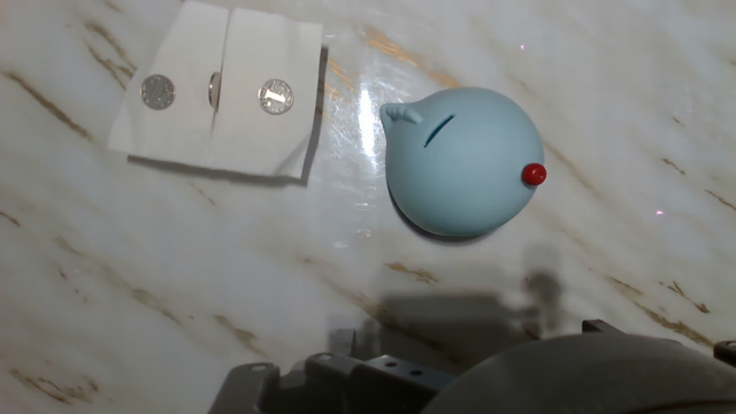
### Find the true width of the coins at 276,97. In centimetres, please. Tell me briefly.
The breadth of the coins at 276,97 is about 2.5 centimetres.

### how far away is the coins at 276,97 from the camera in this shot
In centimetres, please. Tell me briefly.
The z-distance from the camera to the coins at 276,97 is 37.6 centimetres.

